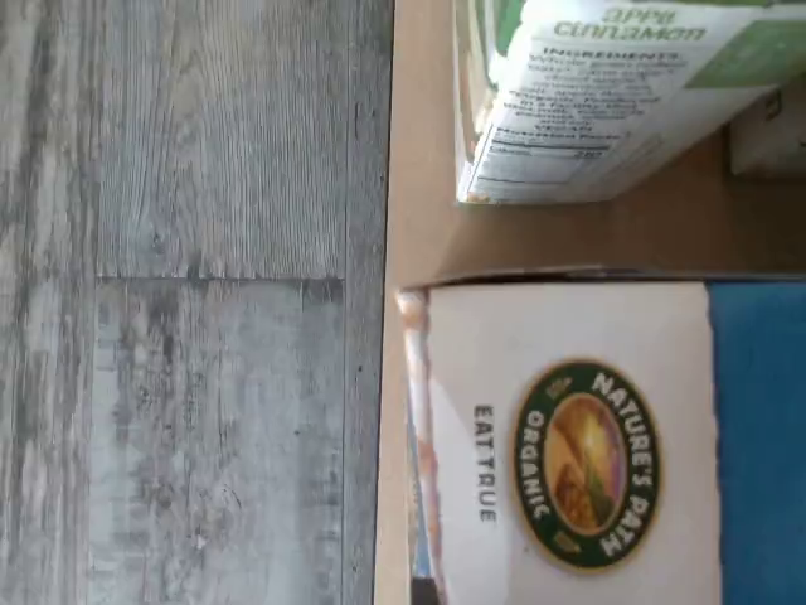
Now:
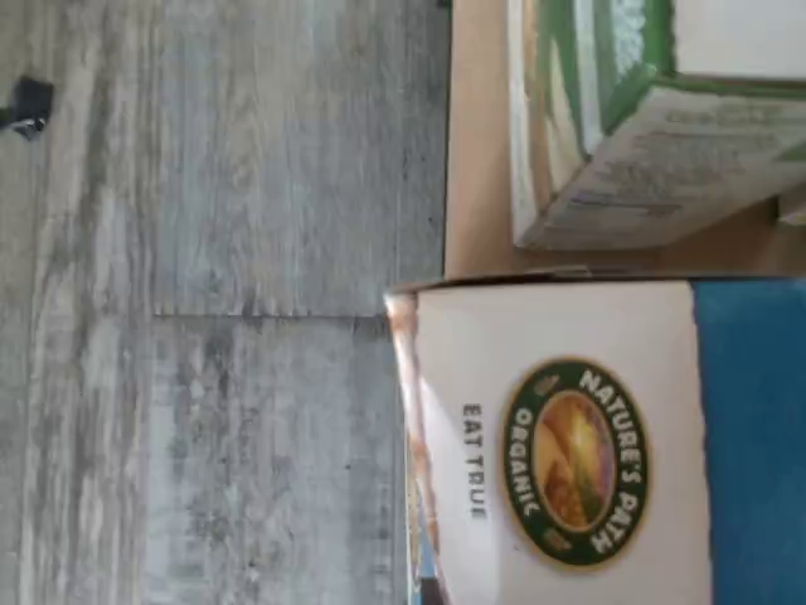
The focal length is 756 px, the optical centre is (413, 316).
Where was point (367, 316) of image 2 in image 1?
[317, 279]
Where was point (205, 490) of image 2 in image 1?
[151, 457]
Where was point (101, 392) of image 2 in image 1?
[43, 357]
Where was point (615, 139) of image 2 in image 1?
[511, 60]
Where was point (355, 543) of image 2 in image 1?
[304, 510]
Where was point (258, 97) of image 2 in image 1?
[204, 51]
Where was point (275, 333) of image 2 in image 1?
[221, 296]
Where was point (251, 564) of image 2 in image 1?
[197, 531]
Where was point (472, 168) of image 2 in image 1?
[415, 120]
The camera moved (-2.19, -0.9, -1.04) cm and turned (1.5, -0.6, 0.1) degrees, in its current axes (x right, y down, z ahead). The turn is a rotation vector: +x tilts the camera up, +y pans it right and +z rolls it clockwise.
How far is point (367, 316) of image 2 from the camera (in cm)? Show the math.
In image 1: (317, 279)
Lens distortion: small
With the camera's turn undone = (317, 279) rotated by (-1.5, 0.6, -0.1) degrees = (325, 299)
Parallax in x = 325 - 367 = -42 px
Pixels from centre = 325 - 413 = -88 px
Depth = (focal length · move right - pixels from centre · move ahead) / parallax = (756 · (-2.19) - (-88) · (-1.04)) / (-42) = (-1655.64 - 91.52) / (-42) = -1747.16 / (-42) = 41.6 cm
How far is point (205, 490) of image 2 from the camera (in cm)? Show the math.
In image 1: (151, 457)
Lens distortion: small
With the camera's turn undone = (151, 457) rotated by (-1.5, 0.6, -0.1) degrees = (159, 477)
Parallax in x = 159 - 205 = -46 px
Pixels from centre = 159 - 413 = -254 px
Depth = (focal length · move right - pixels from centre · move ahead) / parallax = (756 · (-2.19) - (-254) · (-1.04)) / (-46) = (-1655.64 - 264.16) / (-46) = -1919.8 / (-46) = 41.7 cm
